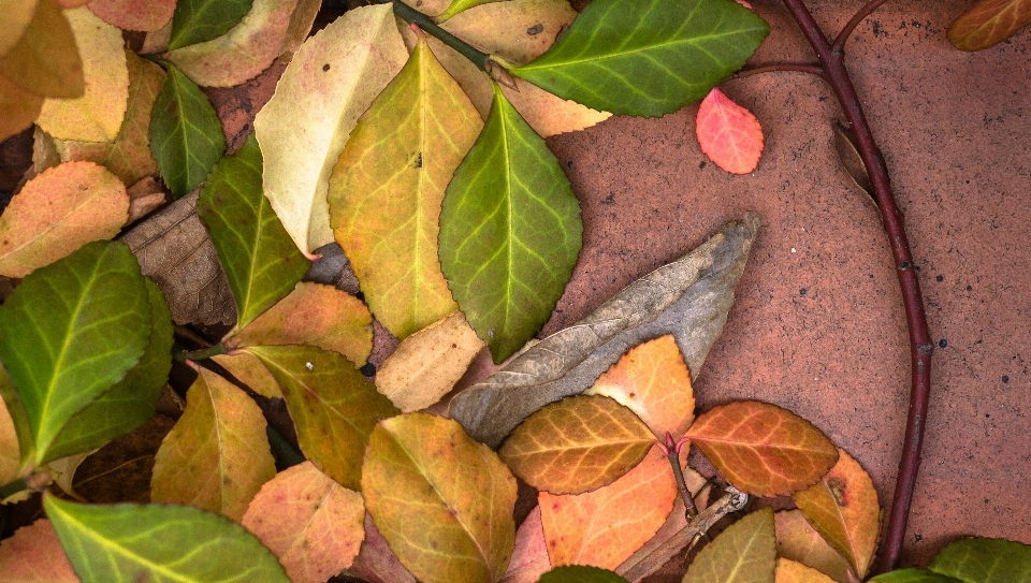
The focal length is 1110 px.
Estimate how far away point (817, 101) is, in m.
0.197
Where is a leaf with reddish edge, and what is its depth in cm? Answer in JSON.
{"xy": [763, 448], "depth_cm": 19.0}
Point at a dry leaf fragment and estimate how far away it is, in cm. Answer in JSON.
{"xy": [614, 333], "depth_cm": 19.1}
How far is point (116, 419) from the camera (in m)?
0.178
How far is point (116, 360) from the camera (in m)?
0.169
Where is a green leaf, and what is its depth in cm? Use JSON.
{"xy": [509, 232], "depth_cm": 18.3}
